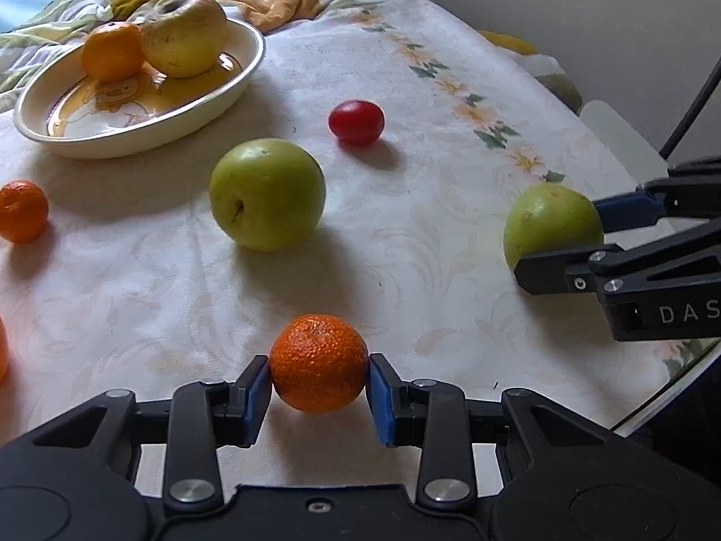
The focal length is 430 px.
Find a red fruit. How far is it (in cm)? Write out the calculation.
Location: (356, 123)
Edge pixels: (328, 117), (383, 128)
Span in pixels = √((383 − 328)² + (128 − 117)²) = 56 px
Real span ≈ 3.4 cm
Distance = focal length × real span / span in pixels = 430 × 3.4 / 56 = 26.1 cm
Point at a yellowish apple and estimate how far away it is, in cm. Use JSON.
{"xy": [182, 36], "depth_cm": 26.5}
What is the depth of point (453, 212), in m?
0.231
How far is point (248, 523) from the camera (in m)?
0.055
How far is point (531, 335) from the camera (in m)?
0.184
